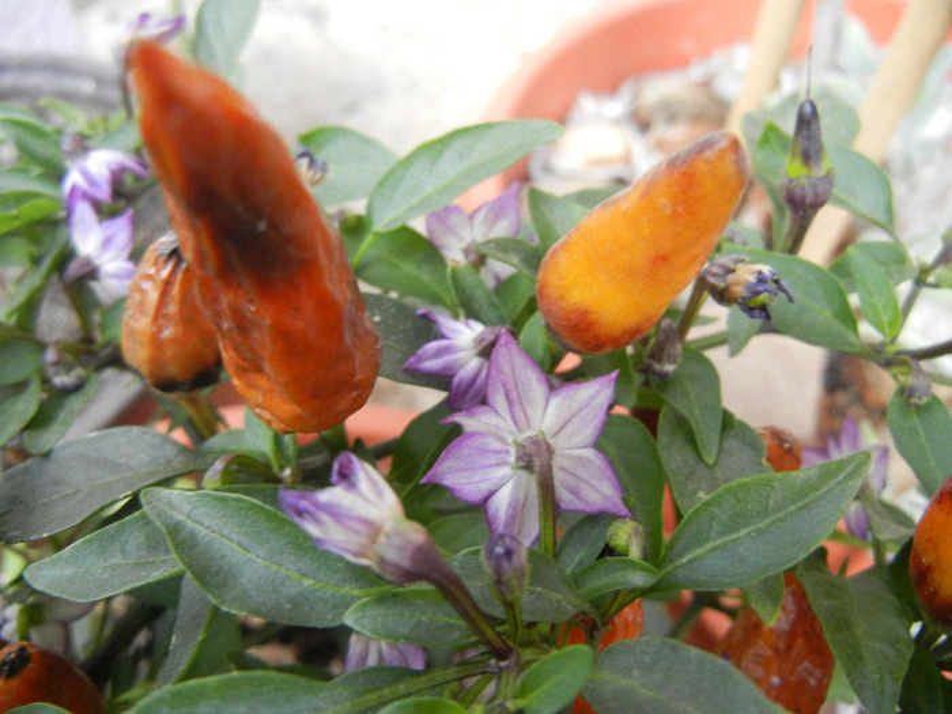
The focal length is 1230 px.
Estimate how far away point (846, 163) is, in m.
0.179
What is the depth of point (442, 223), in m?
0.172
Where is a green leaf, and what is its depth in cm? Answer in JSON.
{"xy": [256, 559], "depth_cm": 12.8}
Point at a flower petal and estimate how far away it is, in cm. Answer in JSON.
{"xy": [516, 386], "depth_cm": 13.6}
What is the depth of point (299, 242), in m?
0.116
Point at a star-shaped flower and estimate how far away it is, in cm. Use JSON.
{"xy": [529, 446], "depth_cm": 13.6}
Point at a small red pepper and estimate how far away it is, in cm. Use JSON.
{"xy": [255, 248], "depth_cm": 11.3}
